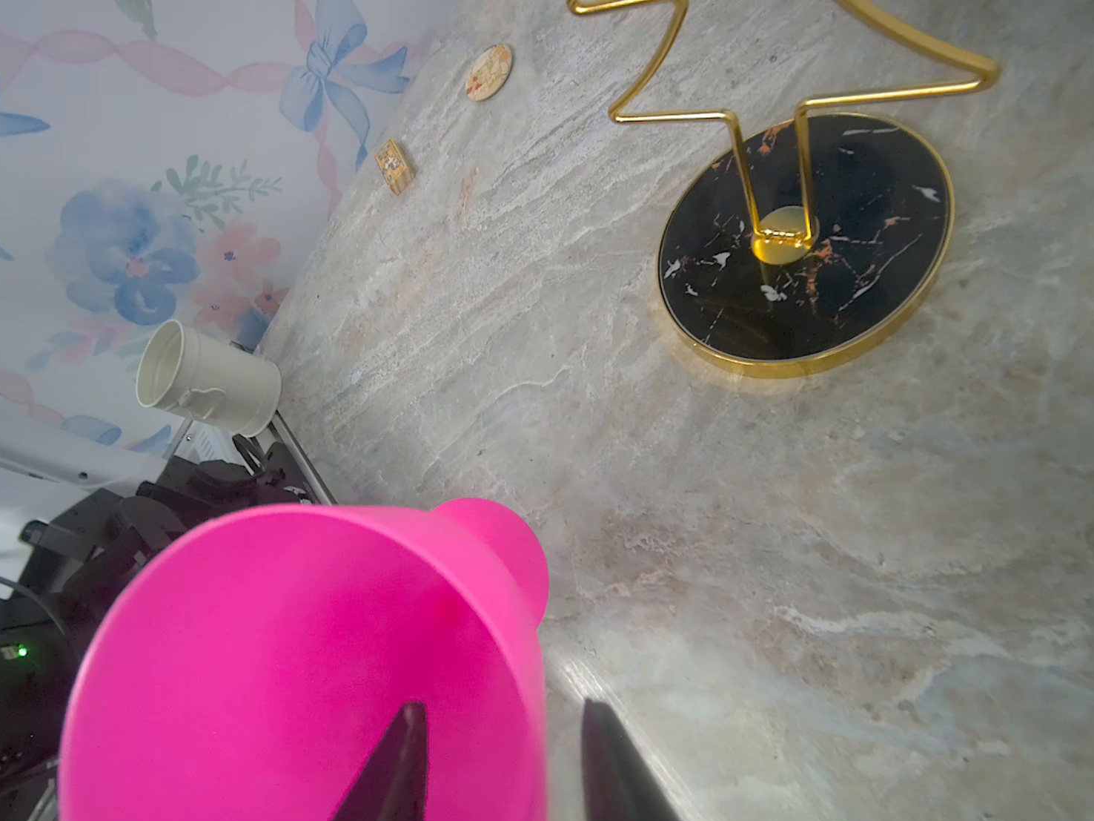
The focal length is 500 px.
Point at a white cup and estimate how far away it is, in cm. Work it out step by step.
Pixel: (201, 378)
Edges: (198, 419), (221, 342)
Size in pixels = √((221 - 198)² + (419 - 342)²) = 80 px
True size ≈ 8.2 cm
Depth = focal length · true size / size in pixels = 500 · 8.2 / 80 = 51.2 cm
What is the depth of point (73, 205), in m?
0.509
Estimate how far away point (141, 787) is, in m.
0.095
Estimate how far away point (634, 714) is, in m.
0.304
